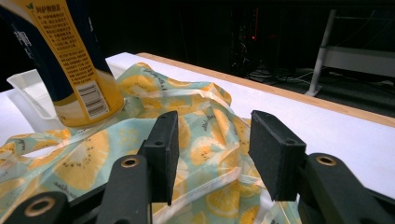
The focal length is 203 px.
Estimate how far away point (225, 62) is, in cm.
175.5
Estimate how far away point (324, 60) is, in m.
1.49
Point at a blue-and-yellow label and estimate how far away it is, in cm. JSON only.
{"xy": [70, 56], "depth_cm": 15.3}
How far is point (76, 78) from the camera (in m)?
0.16
